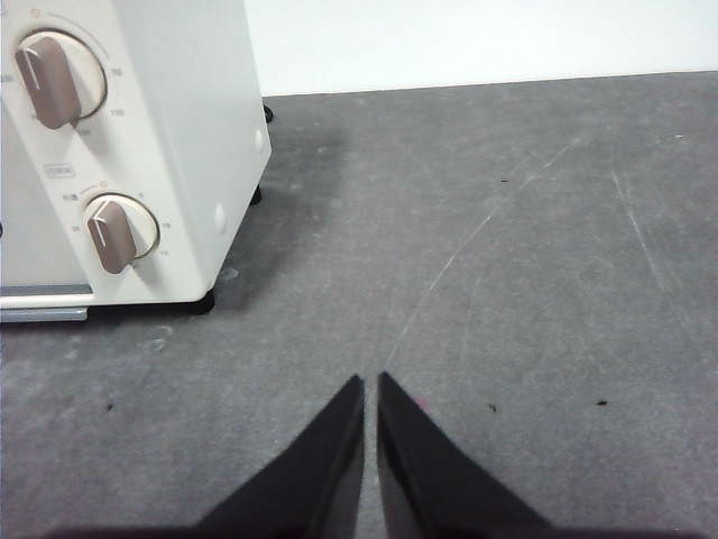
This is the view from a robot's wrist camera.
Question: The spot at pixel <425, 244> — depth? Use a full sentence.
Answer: Along the camera's viewing axis, the spot at pixel <425, 244> is 370 mm out.

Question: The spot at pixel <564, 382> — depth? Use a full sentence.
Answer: Along the camera's viewing axis, the spot at pixel <564, 382> is 257 mm out.

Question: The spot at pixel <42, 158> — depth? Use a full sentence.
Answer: Along the camera's viewing axis, the spot at pixel <42, 158> is 235 mm out.

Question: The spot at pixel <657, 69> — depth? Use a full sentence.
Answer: Along the camera's viewing axis, the spot at pixel <657, 69> is 657 mm out.

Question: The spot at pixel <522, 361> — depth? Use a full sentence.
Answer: Along the camera's viewing axis, the spot at pixel <522, 361> is 271 mm out.

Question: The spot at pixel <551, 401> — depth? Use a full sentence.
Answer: Along the camera's viewing axis, the spot at pixel <551, 401> is 248 mm out.

